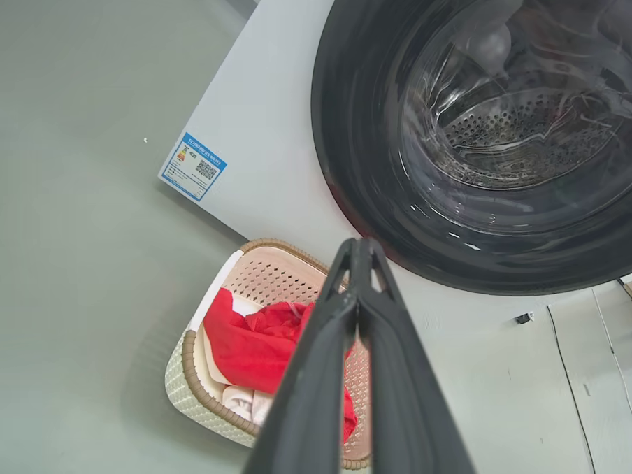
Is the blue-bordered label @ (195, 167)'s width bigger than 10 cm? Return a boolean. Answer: false
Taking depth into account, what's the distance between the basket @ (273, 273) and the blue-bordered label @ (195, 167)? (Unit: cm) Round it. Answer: 19
